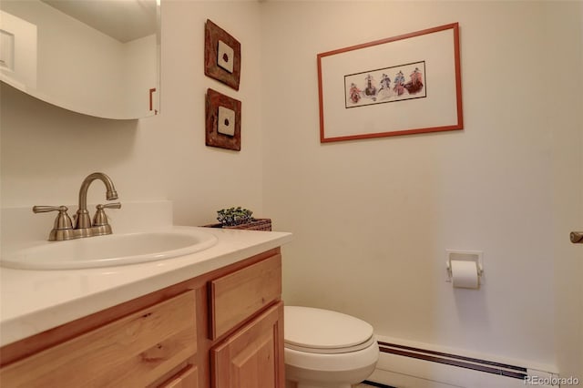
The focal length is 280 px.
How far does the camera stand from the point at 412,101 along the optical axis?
1384 mm

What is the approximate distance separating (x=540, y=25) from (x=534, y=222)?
2.78 ft

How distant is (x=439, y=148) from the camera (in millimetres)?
1346

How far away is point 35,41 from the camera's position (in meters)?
0.73

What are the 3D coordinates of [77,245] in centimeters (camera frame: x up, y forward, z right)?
(-13, 72, -55)

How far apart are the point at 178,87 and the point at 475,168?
1.38 meters

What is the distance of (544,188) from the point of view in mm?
1190

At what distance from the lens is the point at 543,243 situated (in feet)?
3.92

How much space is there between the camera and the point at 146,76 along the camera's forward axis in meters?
1.00

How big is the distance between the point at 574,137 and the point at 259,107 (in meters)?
1.46

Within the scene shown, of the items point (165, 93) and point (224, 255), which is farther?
point (165, 93)

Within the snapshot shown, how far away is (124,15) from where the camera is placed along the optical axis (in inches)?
37.2

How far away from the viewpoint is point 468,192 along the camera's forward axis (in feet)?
4.27

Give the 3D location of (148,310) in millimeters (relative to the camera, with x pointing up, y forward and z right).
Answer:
(-192, 459, -238)

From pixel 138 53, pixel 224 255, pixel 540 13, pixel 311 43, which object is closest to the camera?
pixel 224 255

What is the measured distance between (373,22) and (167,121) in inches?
46.2

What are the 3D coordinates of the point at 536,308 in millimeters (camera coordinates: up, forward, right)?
(-498, 1208, 1066)

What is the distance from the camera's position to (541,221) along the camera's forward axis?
1198mm

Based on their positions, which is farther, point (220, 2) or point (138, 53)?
point (220, 2)

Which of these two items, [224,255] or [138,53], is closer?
[224,255]

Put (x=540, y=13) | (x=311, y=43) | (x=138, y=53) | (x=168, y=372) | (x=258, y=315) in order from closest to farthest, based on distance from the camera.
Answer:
(x=168, y=372)
(x=258, y=315)
(x=138, y=53)
(x=540, y=13)
(x=311, y=43)

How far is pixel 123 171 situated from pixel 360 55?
1279 mm

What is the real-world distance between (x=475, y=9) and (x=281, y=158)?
1.19 m
